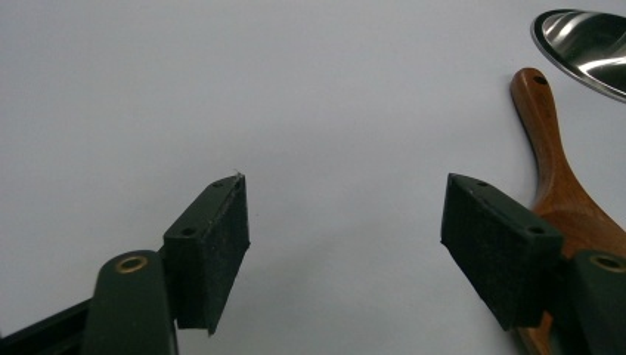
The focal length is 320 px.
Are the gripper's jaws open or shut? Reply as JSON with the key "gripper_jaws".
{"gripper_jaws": "open"}
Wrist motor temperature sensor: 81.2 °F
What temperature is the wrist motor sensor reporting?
The wrist motor sensor is reporting 81.2 °F.
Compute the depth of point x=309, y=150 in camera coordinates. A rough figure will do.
The depth is 0.18m.
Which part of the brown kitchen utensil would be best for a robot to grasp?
Its narrow handle
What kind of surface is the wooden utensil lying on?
A plain, pale surface
